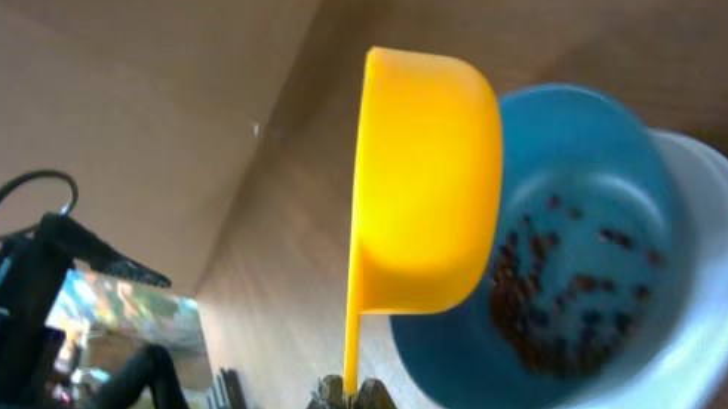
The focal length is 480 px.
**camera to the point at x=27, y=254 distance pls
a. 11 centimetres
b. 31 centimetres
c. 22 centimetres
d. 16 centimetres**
b. 31 centimetres

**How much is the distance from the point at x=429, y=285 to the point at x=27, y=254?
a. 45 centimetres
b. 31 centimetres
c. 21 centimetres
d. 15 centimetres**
b. 31 centimetres

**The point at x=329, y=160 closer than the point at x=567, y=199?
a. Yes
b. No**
b. No

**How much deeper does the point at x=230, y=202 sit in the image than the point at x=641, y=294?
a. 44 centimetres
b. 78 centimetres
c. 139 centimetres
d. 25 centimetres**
b. 78 centimetres

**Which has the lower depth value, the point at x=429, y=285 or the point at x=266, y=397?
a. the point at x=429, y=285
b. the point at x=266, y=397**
a. the point at x=429, y=285

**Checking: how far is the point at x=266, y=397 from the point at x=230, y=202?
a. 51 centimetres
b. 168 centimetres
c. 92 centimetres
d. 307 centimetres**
a. 51 centimetres

